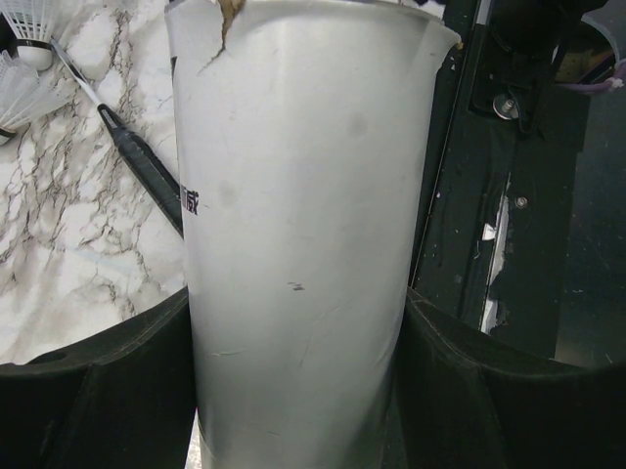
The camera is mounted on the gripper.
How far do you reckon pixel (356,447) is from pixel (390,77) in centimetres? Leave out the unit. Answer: 9.1
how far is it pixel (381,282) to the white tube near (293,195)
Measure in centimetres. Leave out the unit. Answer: 3.0
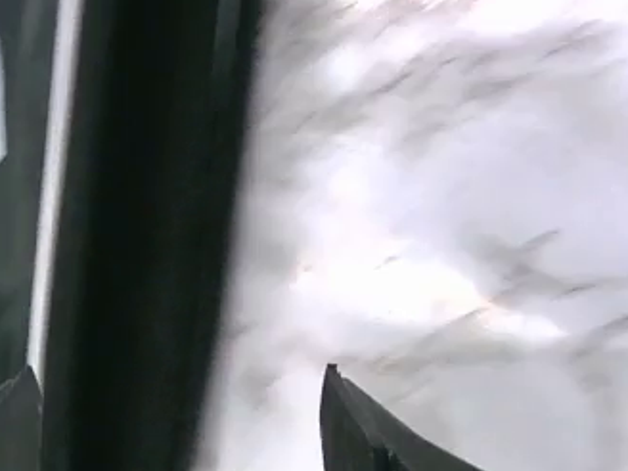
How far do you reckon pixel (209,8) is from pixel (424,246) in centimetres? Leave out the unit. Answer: 8.0
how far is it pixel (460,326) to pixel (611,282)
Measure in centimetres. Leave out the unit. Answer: 3.6
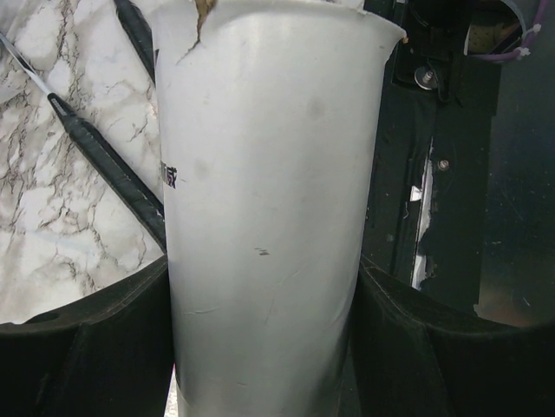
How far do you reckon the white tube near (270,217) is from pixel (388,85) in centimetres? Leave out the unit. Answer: 33.8
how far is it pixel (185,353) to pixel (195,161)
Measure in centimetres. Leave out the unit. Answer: 5.9
